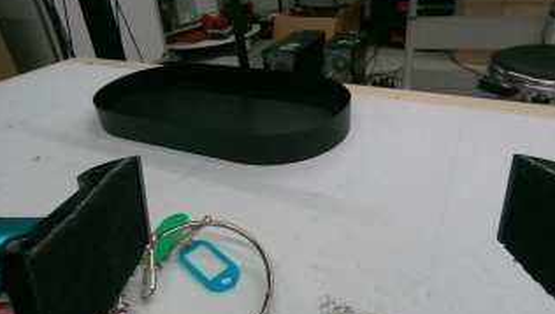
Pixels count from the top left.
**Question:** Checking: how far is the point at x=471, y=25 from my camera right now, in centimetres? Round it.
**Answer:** Somewhere near 198 cm.

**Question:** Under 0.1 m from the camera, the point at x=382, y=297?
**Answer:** No.

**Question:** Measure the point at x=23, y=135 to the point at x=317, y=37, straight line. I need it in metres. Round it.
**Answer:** Roughly 1.64 m in a straight line.

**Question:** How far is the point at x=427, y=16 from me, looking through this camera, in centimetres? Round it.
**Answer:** 212 cm from the camera.

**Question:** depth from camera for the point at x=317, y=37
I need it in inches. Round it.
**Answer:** Depth: 74 in.

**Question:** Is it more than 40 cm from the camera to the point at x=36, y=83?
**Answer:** Yes.

